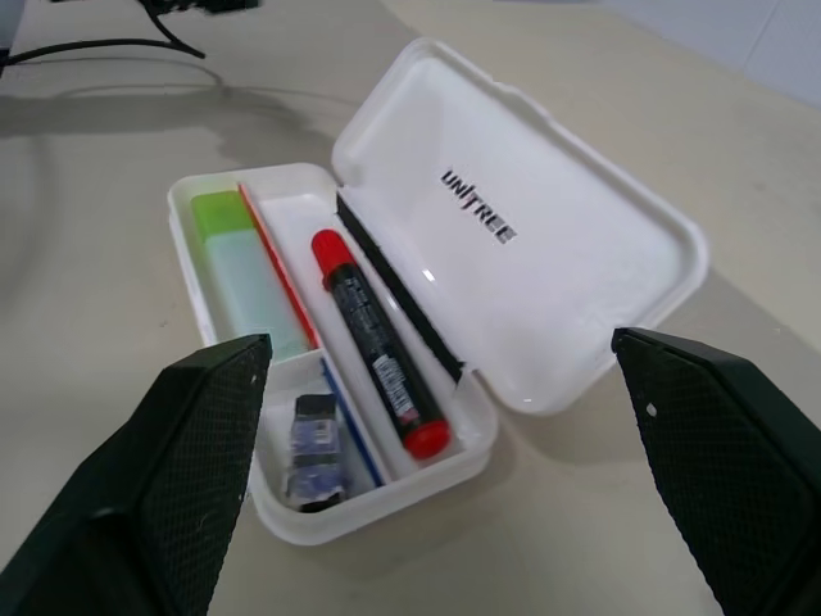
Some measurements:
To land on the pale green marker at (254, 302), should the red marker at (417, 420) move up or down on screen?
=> up
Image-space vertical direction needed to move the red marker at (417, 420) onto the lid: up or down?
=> up
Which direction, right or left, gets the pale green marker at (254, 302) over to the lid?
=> right
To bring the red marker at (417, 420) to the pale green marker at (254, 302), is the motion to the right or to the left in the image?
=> left
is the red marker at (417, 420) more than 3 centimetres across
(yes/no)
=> No
